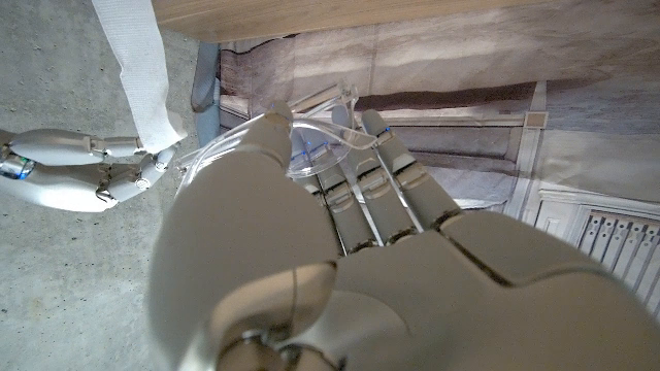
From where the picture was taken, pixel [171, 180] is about 84.0 cm away.
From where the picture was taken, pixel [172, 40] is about 75.8 cm away.
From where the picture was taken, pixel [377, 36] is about 52.7 cm away.
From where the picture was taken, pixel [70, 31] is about 57.1 cm away.
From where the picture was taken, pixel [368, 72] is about 54.8 cm away.
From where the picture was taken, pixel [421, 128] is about 48.2 cm away.
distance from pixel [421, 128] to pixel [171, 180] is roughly 84.7 cm
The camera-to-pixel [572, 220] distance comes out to 36.9 cm.
